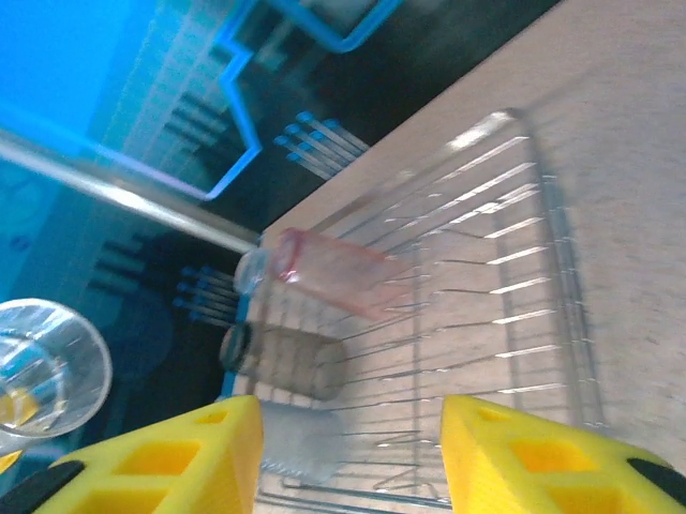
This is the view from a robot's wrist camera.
When the rack at pixel (x=536, y=269) is dragged toward the photo's centre, which side of it trails, left or right? right
Scanning the gripper right-to-left across the camera view, does it line up with the pale blue cup at pixel (x=300, y=440) before or after crossing where it is now? after
Which half of the picture (right or left) would you mask so that the part of the rack at pixel (x=536, y=269) stays visible? left
